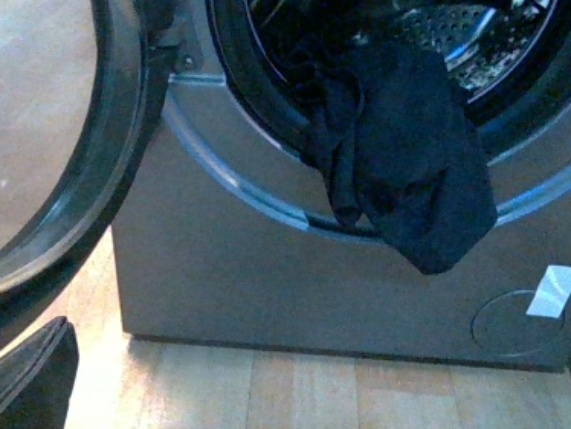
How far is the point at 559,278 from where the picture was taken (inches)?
28.5 inches
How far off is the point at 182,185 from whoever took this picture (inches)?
26.2 inches
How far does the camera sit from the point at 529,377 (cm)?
82.7 centimetres
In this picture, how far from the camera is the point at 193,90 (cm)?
60.7 centimetres
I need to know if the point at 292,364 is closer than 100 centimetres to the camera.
Yep
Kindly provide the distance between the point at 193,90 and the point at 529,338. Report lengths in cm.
52.0 centimetres
